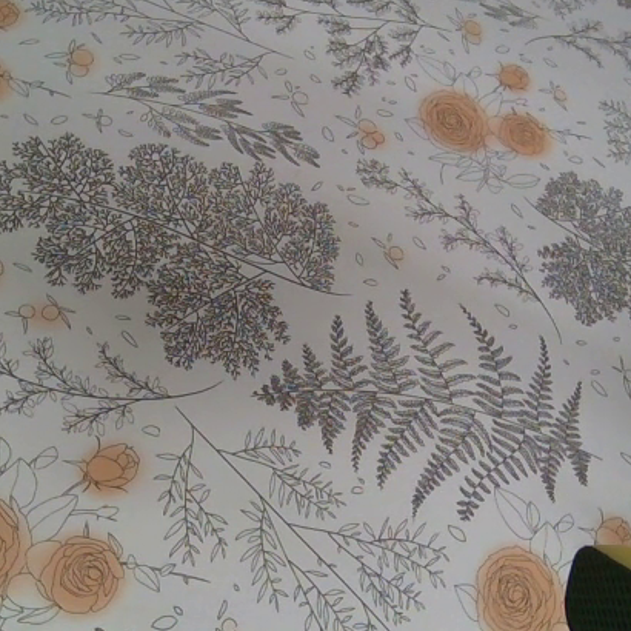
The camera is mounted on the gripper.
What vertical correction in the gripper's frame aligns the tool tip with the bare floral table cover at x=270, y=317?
Down: 2.7 cm
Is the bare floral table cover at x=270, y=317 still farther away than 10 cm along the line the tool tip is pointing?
Yes
